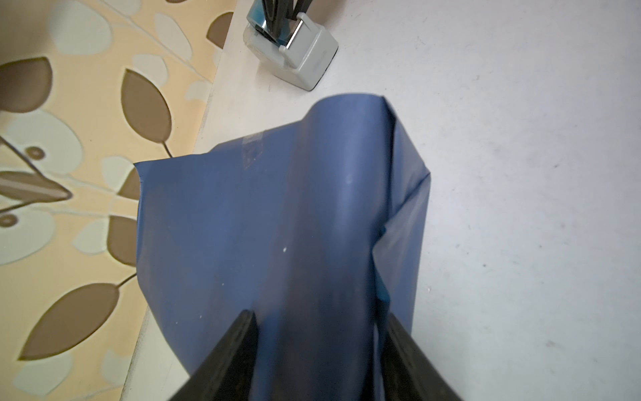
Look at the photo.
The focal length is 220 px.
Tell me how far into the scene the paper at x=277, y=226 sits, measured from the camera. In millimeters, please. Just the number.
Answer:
105
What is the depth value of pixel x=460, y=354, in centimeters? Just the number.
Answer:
10.9
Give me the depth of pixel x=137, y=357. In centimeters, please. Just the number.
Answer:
35.6
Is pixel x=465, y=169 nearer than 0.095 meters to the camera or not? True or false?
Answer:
false
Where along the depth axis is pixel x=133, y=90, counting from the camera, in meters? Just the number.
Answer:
0.387
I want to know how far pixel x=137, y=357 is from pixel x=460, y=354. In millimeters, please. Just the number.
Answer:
468
